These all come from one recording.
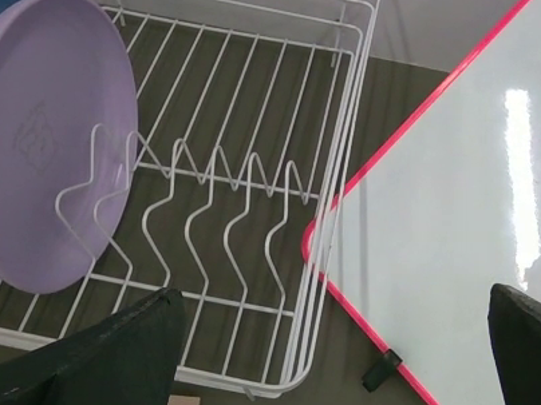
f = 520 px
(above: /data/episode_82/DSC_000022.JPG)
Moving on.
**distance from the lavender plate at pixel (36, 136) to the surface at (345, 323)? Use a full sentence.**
A string stretched from the lavender plate at pixel (36, 136) to the surface at (345, 323) would measure 25.4 cm.

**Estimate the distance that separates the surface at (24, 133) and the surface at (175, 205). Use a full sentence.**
A straight line from the surface at (24, 133) to the surface at (175, 205) would be 14.5 cm long.

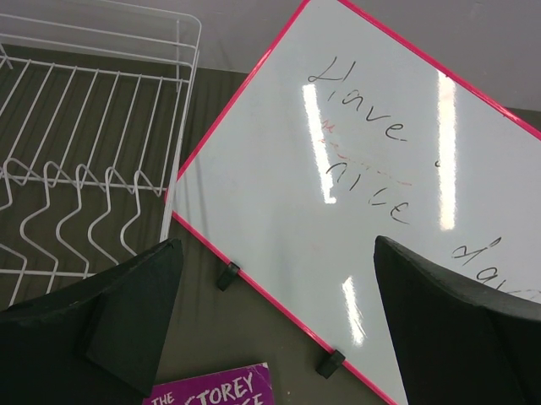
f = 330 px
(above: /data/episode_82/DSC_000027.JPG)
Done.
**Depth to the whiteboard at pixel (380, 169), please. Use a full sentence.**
From the lens, the whiteboard at pixel (380, 169) is about 33.5 cm away.

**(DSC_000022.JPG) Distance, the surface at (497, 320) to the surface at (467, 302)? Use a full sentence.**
The direct distance between the surface at (497, 320) and the surface at (467, 302) works out to 23.4 cm.

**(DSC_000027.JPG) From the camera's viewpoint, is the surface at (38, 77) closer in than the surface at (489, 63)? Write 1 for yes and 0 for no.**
1

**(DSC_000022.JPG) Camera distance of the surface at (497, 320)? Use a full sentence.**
By my estimate, the surface at (497, 320) is 13.2 cm from the camera.

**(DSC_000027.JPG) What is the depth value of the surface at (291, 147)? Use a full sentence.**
The estimated depth of the surface at (291, 147) from the camera is 35.3 cm.

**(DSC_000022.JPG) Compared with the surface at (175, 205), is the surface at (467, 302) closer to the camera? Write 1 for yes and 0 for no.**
1

